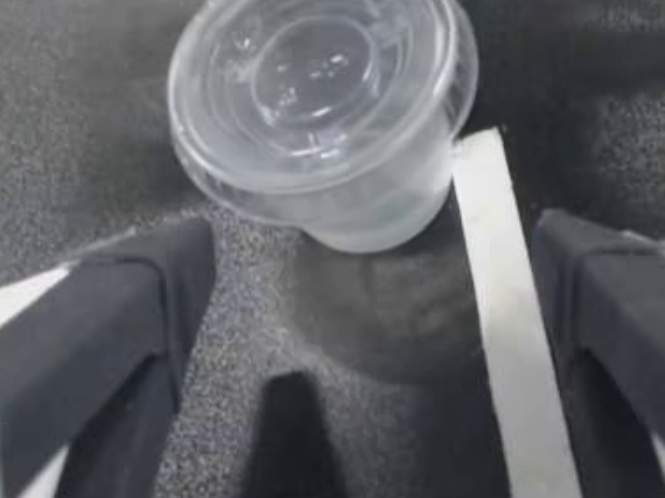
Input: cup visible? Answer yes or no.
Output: yes
